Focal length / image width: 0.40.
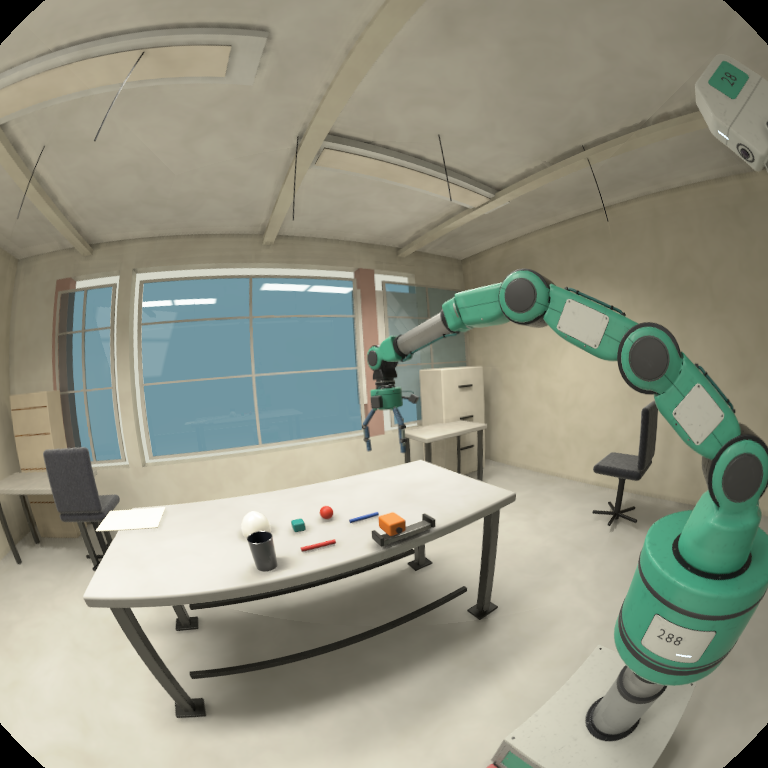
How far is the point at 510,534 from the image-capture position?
2.167 metres

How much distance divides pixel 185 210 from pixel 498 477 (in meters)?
4.400

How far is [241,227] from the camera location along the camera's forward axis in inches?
105.49

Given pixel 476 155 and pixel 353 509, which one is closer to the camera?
pixel 353 509

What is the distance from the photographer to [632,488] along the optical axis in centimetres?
231.1

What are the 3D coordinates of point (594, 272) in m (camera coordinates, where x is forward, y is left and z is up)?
(2.557, -2.196, 1.163)

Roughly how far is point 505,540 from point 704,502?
6.779ft

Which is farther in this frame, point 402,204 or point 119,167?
point 402,204

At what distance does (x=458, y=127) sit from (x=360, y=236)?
1.995 m

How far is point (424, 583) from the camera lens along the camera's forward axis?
171.1cm

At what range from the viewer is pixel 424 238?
3.219 m

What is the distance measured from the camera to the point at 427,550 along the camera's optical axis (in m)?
2.113

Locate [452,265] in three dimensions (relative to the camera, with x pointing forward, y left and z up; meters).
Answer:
(4.220, -1.002, 1.734)

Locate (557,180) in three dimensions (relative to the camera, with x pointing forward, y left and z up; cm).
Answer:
(198.6, -151.4, 177.6)

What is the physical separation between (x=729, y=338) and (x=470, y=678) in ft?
10.126

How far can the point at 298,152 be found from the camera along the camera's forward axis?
5.071 feet

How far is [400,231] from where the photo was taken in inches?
128.39

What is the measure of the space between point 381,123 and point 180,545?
2.471 meters

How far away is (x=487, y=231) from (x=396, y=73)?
8.227 feet

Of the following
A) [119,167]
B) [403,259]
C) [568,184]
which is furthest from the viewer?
[403,259]

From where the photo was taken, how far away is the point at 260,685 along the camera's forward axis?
857 millimetres

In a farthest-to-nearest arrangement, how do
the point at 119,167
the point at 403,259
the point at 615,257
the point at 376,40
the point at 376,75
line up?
the point at 403,259 > the point at 615,257 > the point at 119,167 > the point at 376,75 > the point at 376,40

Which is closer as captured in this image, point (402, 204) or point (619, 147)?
point (619, 147)
